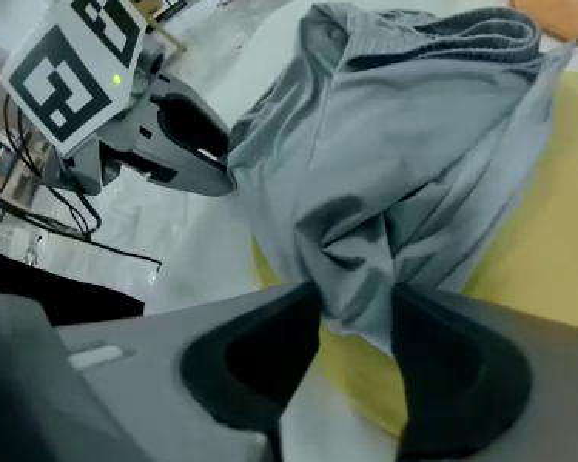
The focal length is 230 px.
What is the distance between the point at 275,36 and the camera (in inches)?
11.08

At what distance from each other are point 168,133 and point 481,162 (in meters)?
0.213

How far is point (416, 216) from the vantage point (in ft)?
0.327

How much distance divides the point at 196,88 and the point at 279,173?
0.962 meters

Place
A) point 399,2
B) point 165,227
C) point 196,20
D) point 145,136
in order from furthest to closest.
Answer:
point 196,20, point 165,227, point 399,2, point 145,136

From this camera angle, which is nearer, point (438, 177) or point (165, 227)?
point (438, 177)

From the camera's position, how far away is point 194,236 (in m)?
0.250

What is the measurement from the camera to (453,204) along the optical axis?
0.303 ft

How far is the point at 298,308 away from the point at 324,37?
0.185m

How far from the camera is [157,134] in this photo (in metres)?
0.161

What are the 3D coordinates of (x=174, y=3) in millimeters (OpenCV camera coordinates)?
(-1900, -3016, 2328)

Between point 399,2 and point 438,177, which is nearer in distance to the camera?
point 438,177

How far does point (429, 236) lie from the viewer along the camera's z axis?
9.9 centimetres

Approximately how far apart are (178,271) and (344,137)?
21.5 cm

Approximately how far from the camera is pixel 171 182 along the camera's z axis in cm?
18.3

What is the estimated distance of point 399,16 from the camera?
4.38 inches

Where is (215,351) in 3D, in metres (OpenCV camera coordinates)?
(-0.019, 0.030, 0.057)

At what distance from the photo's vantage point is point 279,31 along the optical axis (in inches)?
10.93

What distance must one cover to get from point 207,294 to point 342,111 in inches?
7.25

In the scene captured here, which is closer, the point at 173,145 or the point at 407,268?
the point at 407,268

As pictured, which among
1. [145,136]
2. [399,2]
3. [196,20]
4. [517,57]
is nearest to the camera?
[517,57]

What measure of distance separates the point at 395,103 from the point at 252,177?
0.107 meters

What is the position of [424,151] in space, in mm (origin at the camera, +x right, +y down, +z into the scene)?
(67, -38, 98)
